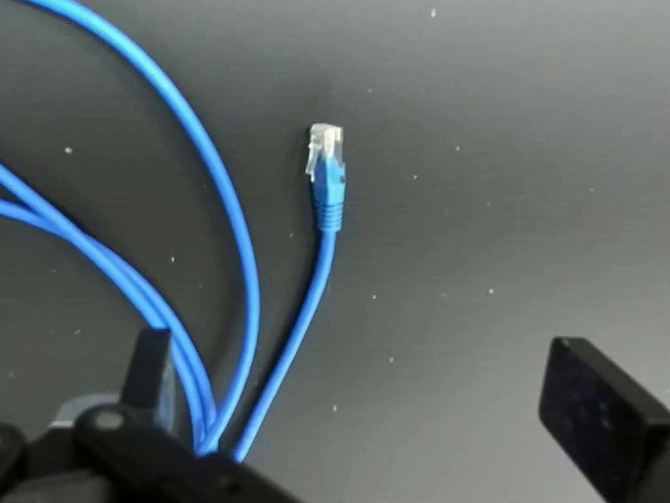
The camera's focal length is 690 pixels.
> Under 50 centimeters from the camera, pixel (73, 323)?
yes
> please estimate depth for pixel (59, 93)
Roughly is fine. Tell me briefly.
25 centimeters or so.
> Which sits further from the lens, pixel (111, 81) or pixel (16, 378)? Tell me briefly.
Pixel (16, 378) lies farther out.
> Depth of pixel (335, 299) minus depth of pixel (570, 407)? Roughly is fine. Tell me briefly.
Pixel (335, 299) sits 14 centimeters further back.
> What's the z-distance of pixel (651, 174) from the camera? Roughly is fine. Tell me briefly.
Roughly 30 centimeters from the viewpoint.
> Length of the straight line joining pixel (59, 93) and pixel (16, 378)? Roughly is fine. Tell me briefly.
Roughly 13 centimeters.
